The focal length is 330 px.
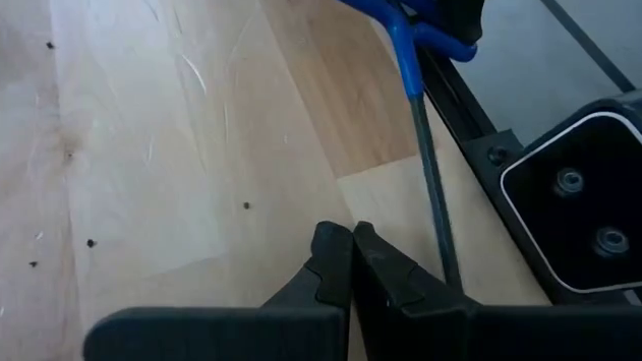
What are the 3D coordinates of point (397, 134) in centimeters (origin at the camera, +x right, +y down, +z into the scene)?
(2.9, -1.8, 12.7)

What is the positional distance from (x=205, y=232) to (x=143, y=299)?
0.025 meters

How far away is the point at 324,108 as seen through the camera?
0.127 m

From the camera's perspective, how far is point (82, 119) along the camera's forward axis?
114 mm

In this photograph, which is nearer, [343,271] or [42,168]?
[343,271]

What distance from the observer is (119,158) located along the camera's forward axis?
4.35 inches

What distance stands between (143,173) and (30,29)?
7.9 centimetres

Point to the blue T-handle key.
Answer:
[417,94]

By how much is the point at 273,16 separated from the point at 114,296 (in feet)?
0.400

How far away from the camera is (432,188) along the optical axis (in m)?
0.117

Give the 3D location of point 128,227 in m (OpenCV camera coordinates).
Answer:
(-0.060, 0.015, 0.102)

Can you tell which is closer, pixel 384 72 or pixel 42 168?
pixel 42 168

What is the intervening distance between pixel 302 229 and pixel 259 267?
0.018 meters

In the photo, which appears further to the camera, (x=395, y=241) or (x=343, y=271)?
(x=395, y=241)

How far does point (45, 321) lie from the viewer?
0.089 meters

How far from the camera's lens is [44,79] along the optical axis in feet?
0.390

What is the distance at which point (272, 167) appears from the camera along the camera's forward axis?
11.5 centimetres

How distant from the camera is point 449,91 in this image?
0.139m
